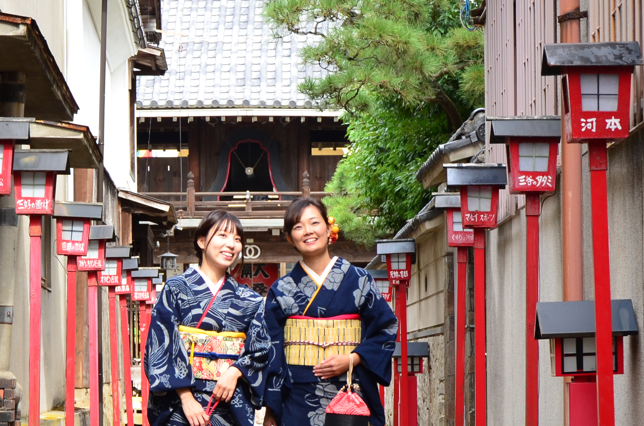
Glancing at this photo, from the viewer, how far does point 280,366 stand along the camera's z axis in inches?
323

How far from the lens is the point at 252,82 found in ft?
124

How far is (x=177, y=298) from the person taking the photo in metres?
8.12

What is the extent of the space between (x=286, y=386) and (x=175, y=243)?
27.6 meters

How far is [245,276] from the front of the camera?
38639 millimetres

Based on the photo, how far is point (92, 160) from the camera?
13450 millimetres

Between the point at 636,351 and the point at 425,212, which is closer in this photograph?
the point at 636,351

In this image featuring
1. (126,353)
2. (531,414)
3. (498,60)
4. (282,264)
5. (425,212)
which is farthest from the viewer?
(282,264)

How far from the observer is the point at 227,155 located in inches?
1485

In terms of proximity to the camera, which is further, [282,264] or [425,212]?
[282,264]

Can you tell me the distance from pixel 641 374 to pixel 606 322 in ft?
2.17

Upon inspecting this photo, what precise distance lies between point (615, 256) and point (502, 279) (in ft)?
15.0

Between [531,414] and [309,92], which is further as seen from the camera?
[309,92]

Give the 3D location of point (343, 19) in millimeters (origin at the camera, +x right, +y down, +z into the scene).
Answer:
(284, -2608, 19304)

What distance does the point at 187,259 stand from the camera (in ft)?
117

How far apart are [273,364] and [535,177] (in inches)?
75.2

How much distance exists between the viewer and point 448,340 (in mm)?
17259

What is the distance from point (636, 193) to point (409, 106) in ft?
42.1

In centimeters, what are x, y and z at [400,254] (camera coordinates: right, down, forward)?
(102, 55, 1850)

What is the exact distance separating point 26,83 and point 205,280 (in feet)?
17.8

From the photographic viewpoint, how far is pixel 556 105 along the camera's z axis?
969cm

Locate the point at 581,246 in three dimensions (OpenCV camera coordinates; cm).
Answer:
(151, 20, 836)

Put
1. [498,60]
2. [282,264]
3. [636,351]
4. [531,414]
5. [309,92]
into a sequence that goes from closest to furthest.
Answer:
[636,351], [531,414], [498,60], [309,92], [282,264]
